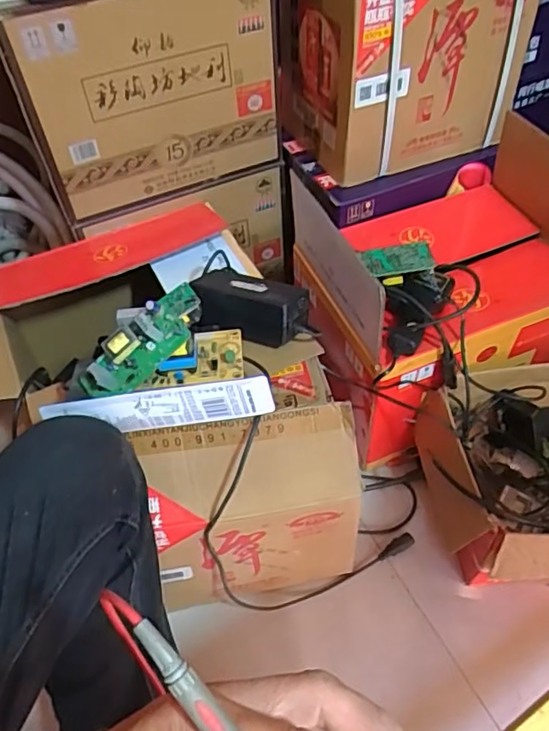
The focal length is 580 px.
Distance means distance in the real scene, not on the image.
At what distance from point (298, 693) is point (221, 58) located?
85.9 cm

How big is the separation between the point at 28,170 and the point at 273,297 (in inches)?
28.90

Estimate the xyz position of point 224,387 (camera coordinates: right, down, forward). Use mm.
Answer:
(-50, 22, 575)

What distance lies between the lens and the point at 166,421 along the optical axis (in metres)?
0.610

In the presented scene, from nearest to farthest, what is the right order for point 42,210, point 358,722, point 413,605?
point 358,722 < point 413,605 < point 42,210

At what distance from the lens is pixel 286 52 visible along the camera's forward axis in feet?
3.119

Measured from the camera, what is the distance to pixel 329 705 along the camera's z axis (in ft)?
0.804

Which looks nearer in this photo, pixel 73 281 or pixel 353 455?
pixel 353 455

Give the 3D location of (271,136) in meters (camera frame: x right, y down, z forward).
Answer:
(-0.006, -0.395, 1.000)

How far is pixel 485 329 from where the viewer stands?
80.8cm

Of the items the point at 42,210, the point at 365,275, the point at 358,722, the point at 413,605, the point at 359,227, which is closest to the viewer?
the point at 358,722

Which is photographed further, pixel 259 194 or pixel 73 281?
pixel 259 194

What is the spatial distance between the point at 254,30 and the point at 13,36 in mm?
337

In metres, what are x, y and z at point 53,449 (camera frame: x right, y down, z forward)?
(-0.196, 0.075, 0.516)

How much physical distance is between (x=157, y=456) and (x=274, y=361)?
23.1 cm

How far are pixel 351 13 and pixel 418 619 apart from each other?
2.802 feet

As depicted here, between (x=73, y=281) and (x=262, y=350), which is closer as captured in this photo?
(x=262, y=350)

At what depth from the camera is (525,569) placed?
0.766m

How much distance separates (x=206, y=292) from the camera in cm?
76.0

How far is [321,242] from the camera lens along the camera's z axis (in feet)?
2.752

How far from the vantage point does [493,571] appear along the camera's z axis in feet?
2.529

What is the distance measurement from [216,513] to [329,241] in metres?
0.408

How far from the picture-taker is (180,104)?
88.9 centimetres
